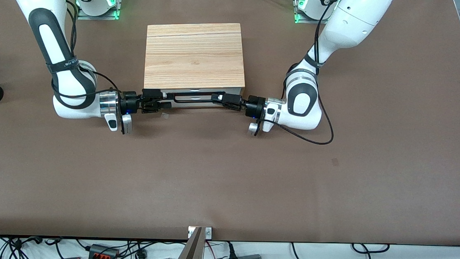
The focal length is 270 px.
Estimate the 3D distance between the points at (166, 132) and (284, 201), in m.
0.53
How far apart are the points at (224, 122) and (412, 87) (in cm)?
82.8
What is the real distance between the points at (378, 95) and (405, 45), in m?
0.30
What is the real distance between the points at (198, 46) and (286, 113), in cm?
38.8
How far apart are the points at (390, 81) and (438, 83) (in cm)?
20.5
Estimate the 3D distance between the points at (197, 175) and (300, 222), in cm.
41.4
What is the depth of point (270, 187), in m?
1.02
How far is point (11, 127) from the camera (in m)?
1.10
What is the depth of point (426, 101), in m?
1.13
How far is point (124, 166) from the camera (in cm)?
104.4
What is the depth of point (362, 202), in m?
1.00
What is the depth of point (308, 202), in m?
1.00
